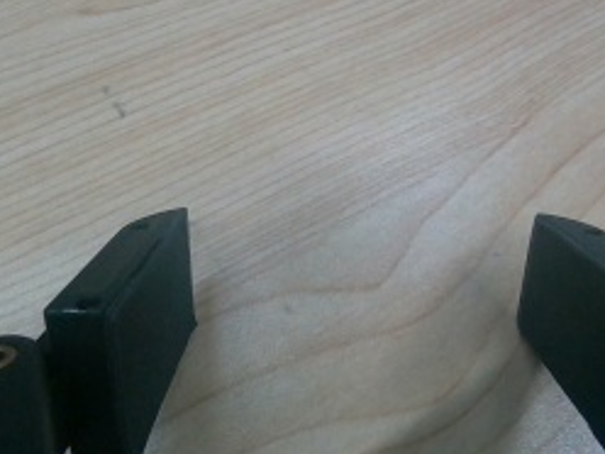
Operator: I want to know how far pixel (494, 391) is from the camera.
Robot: About 9.9 centimetres
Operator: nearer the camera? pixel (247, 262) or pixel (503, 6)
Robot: Pixel (247, 262)
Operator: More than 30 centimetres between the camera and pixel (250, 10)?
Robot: No
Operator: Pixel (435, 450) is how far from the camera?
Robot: About 9.4 centimetres
